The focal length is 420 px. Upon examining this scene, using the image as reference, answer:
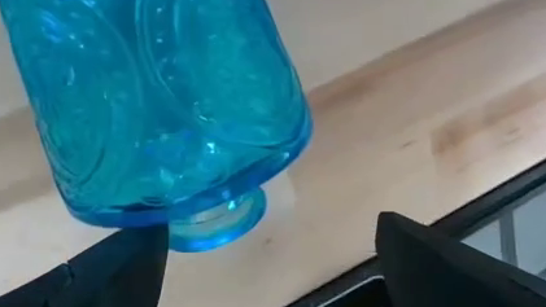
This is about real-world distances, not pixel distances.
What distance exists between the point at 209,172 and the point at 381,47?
0.105 meters

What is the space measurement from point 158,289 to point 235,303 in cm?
9.9

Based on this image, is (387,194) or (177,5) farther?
(387,194)

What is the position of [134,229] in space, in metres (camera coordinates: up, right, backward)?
(-0.017, -0.030, -0.089)

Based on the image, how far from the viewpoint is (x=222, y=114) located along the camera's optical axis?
0.317 ft

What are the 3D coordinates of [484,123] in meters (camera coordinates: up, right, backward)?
(0.014, 0.100, -0.207)

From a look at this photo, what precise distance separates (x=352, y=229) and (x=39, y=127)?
0.480 feet

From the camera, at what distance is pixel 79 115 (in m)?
0.089

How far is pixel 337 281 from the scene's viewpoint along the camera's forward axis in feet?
0.675

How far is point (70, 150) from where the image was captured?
0.090 meters

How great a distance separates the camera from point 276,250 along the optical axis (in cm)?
18.6

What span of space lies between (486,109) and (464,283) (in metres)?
0.153

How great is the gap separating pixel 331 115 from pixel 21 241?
0.126 metres

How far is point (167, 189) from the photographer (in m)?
0.093

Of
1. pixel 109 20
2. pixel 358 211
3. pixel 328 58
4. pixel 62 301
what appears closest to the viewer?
pixel 62 301

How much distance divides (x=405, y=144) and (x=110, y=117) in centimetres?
14.0

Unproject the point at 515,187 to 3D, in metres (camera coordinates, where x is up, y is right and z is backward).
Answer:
(-0.018, 0.129, -0.233)

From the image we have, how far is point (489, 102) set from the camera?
0.668 ft

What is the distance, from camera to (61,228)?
14.5cm

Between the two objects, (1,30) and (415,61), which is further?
(415,61)

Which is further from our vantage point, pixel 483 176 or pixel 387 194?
pixel 483 176

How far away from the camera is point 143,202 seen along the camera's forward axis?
92mm

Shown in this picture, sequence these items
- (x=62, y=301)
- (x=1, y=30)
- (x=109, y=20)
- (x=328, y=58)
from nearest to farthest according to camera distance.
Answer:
(x=62, y=301) < (x=109, y=20) < (x=1, y=30) < (x=328, y=58)
